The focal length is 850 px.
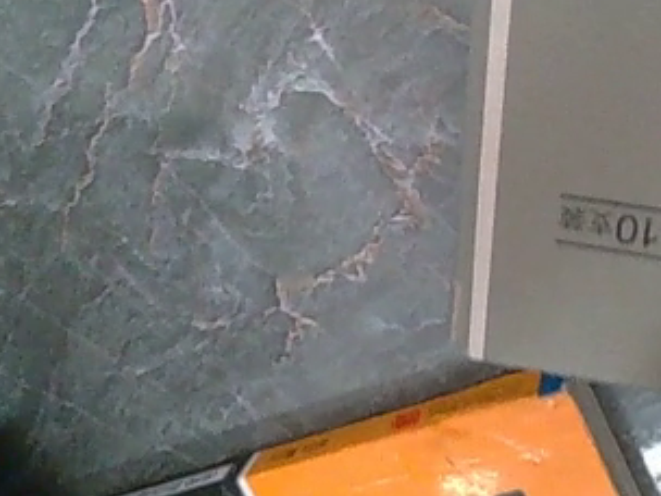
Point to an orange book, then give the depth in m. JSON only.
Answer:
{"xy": [449, 475], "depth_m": 0.138}

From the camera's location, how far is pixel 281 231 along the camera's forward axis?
0.468 ft

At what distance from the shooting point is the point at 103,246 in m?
0.158

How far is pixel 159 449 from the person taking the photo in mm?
172

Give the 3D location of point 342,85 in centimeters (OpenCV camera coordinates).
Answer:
(0.2, -2.4, 12.9)

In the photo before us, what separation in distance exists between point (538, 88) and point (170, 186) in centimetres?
8.0

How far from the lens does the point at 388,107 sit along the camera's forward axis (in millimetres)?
127

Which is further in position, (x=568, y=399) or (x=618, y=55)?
(x=568, y=399)

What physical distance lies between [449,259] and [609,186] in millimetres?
51

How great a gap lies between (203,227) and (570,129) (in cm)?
8.0

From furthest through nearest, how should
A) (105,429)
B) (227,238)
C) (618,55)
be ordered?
(105,429) > (227,238) > (618,55)

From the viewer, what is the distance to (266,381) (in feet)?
0.511

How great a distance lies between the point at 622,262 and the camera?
8.5 cm

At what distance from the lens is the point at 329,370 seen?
15.0cm

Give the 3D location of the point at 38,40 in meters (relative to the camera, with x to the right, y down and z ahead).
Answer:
(-0.046, -0.033, 0.146)

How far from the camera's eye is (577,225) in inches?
3.38

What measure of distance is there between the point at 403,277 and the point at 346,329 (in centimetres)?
1.5

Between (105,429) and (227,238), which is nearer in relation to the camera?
(227,238)
